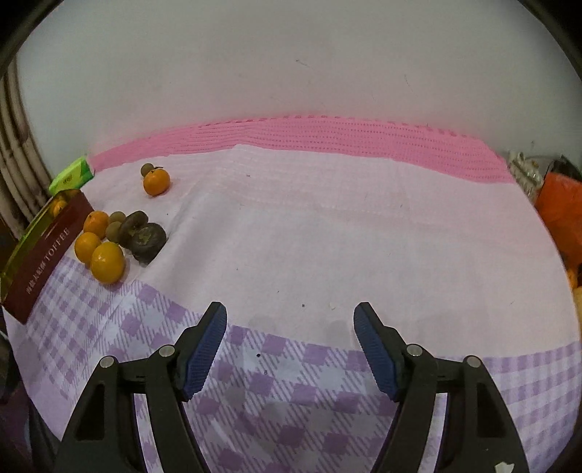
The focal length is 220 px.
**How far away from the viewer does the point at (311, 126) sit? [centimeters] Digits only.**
34.5

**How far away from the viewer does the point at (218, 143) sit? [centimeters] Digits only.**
34.7

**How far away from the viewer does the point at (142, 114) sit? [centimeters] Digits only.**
42.6

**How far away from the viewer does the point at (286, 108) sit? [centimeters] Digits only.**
38.7

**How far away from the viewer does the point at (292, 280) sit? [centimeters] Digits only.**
16.0

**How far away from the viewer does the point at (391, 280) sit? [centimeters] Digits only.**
15.1

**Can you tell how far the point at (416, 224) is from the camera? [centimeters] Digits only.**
18.4

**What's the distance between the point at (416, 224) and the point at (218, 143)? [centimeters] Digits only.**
33.3

